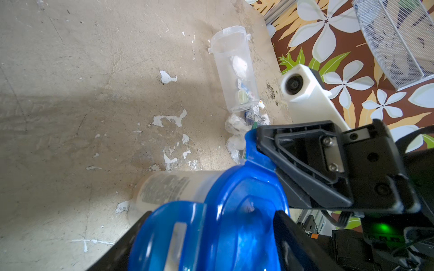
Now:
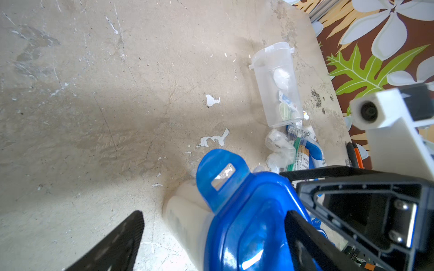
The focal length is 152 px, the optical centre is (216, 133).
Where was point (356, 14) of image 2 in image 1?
[300, 21]
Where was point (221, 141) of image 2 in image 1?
[178, 121]
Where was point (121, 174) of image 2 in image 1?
[35, 154]
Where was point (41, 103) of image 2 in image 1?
out of view
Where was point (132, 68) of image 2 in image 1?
[56, 21]
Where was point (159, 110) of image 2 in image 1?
[97, 78]
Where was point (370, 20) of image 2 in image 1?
[311, 27]
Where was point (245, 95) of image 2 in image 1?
[205, 78]
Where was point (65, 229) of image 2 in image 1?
out of view
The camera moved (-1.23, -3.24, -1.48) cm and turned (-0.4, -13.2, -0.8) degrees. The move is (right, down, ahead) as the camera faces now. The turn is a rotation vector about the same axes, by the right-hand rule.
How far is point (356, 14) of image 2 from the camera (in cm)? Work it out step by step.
Same point in image 1: (300, 21)
Lens distortion: small, but non-square pixels can throw off triangulation
Depth by eye ≈ 54.7 cm
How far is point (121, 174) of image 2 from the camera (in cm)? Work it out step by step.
Same point in image 1: (35, 154)
Lens distortion: small
Without the rotation = (35, 154) rotated by (0.4, 13.2, 0.8) degrees = (102, 147)
Shift in y = 147 − 174 = -27 px
Pixels from centre = 147 − 133 = 14 px
Depth = (focal length × move down − pixels from centre × move ahead) / shift = (152 × (-3.24) − 14 × (-1.48)) / (-27) = (-492.48 − (-20.72)) / (-27) = -471.76 / (-27) = 17.5 cm
